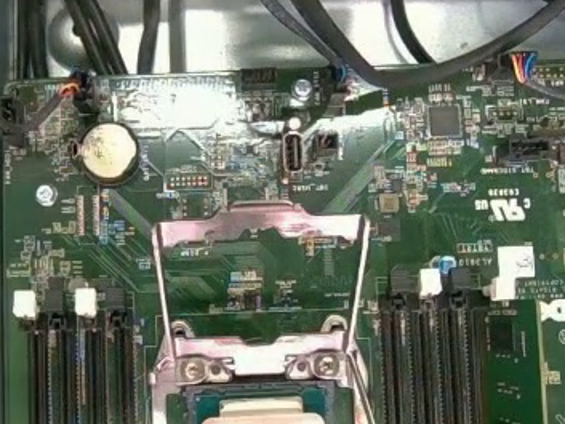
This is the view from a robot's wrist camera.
**Work out how far the spot at pixel 180,85 is from the camera's viewpoint.**
About 23.7 centimeters.

**Find the distance between the cpu cover at 260,215 and the camera.**
About 22.6 centimeters.

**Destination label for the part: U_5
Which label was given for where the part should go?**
The part should go to U_5.

**please estimate depth for the spot at pixel 12,360**
About 21.2 centimeters.

**How far does the spot at pixel 349,224 lie from the point of view of this shot?**
About 23.0 centimeters.

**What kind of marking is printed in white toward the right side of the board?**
There is white lettering there, including a certification-style logo that appears upside down.

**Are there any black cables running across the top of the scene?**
Yes, there are several.

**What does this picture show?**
It shows a green computer motherboard inside a metal case, with a processor socket, memory slots, a round battery and several cables.

